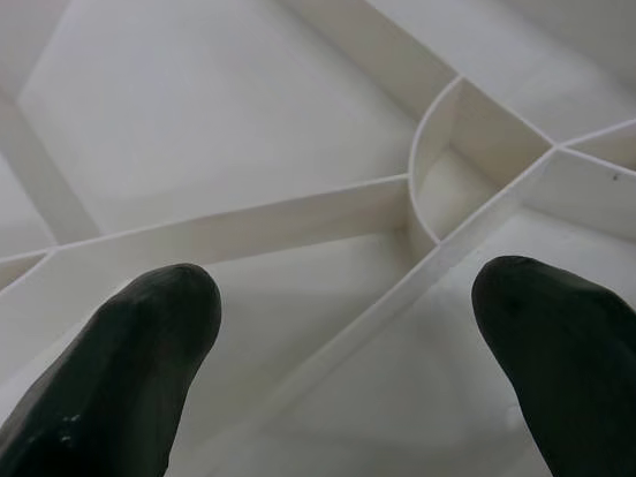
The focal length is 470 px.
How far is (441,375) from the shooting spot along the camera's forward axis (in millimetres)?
113

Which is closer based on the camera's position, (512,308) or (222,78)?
(512,308)

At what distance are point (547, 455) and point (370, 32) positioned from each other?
4.95 inches

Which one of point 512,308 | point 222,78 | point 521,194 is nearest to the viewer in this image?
point 512,308

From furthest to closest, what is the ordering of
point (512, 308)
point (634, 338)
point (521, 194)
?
point (521, 194) > point (512, 308) > point (634, 338)

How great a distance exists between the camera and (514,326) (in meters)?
0.085

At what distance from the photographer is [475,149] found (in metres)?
0.134

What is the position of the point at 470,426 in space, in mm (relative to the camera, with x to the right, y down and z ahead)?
(35, 43, 106)

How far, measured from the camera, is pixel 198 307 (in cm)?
8.8

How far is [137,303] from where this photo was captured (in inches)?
2.80

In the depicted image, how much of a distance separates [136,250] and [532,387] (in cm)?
10.7

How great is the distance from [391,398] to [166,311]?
6.3 centimetres

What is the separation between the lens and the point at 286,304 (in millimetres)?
128

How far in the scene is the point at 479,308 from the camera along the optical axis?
0.098 meters

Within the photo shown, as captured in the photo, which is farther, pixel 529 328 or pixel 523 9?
pixel 523 9

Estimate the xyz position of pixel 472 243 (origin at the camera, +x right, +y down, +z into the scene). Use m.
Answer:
(0.040, 0.002, 0.123)

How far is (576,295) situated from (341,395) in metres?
0.064

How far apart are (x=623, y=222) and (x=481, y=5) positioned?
9.0 centimetres

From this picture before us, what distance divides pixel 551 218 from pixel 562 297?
65 mm

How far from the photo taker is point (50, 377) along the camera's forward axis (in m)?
0.059

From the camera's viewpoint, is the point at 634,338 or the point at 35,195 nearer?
the point at 634,338

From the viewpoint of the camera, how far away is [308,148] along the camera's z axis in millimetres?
152

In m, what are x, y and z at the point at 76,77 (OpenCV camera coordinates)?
(-0.097, -0.065, 0.186)
